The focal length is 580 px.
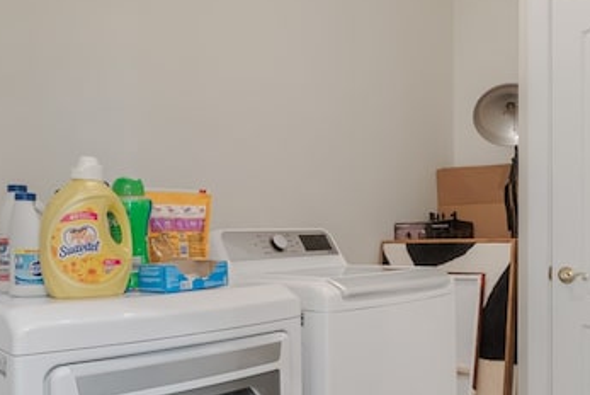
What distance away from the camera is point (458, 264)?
2817mm

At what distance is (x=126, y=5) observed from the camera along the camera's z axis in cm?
209

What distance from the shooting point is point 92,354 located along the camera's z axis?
1.12 meters

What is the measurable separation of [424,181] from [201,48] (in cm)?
161

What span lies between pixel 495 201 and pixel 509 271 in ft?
1.84

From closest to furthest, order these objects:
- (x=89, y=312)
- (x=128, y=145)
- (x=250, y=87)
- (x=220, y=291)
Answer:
(x=89, y=312), (x=220, y=291), (x=128, y=145), (x=250, y=87)

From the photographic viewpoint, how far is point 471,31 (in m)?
3.54

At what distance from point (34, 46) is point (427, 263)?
197cm

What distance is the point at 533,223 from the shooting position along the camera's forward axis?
2.35m

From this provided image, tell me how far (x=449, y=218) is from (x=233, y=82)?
4.62ft

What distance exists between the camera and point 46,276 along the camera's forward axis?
1.27 metres

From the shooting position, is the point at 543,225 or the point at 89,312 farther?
the point at 543,225

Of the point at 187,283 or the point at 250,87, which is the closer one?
the point at 187,283

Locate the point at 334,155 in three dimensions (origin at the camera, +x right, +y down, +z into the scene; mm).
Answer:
(193, -197, 2838)

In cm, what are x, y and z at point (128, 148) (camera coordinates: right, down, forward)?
(-57, -16, 207)

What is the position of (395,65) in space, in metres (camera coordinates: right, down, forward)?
(0.55, -0.71, 3.22)

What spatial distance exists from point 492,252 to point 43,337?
2152mm

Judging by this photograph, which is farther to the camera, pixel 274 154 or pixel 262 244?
pixel 274 154

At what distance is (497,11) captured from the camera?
3417mm

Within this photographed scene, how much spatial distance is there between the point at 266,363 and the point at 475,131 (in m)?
2.51

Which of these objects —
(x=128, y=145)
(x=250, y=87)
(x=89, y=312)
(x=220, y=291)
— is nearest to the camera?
(x=89, y=312)

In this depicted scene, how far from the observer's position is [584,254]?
2.20 m

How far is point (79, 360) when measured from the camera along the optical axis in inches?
43.4
